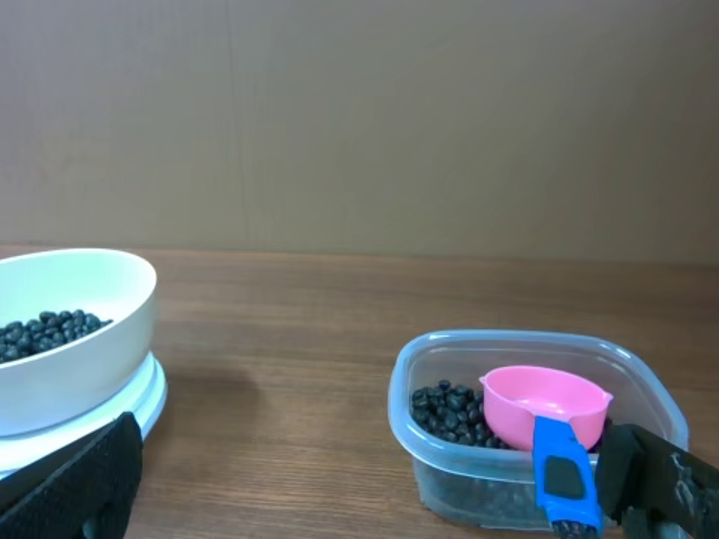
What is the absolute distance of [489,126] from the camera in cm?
55.4

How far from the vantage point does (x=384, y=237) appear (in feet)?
2.062

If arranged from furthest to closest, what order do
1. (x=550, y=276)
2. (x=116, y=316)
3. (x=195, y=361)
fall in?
(x=550, y=276) → (x=195, y=361) → (x=116, y=316)

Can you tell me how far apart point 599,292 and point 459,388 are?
291mm

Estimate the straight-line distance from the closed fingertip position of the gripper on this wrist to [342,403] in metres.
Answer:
0.294

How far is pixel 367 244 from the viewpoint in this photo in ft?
2.085

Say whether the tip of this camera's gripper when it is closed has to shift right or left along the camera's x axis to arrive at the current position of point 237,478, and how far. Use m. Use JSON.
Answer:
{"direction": "left", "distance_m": 0.082}

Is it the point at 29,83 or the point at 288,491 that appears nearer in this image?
the point at 288,491

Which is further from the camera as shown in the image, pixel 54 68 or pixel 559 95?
pixel 54 68

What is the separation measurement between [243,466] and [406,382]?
12.8 centimetres

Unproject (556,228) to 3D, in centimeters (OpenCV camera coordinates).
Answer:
(24.6, -5.1, 59.6)

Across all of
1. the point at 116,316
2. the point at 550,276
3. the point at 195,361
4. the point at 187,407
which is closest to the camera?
the point at 187,407

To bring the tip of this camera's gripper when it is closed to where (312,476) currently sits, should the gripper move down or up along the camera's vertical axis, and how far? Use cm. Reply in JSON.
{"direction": "down", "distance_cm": 10.0}

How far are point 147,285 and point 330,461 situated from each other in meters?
0.182

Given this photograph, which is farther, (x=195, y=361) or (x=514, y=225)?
(x=514, y=225)

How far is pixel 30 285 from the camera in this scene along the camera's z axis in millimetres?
393

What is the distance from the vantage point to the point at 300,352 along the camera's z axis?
0.441 meters

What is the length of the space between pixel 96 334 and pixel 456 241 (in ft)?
1.441

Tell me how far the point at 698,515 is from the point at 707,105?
0.600 m

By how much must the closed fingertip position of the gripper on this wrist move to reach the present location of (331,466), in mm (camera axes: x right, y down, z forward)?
(-21, 96, 229)

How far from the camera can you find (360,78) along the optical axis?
0.548 metres

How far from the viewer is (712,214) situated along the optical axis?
1.858 ft

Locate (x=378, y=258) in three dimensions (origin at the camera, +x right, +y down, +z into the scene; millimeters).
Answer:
(25, -14, 622)

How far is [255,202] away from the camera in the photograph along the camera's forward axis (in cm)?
62.8

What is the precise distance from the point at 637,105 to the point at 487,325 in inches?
11.93

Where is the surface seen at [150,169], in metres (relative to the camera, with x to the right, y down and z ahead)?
(-0.265, -0.127, 0.624)

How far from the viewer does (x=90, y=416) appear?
0.314 metres
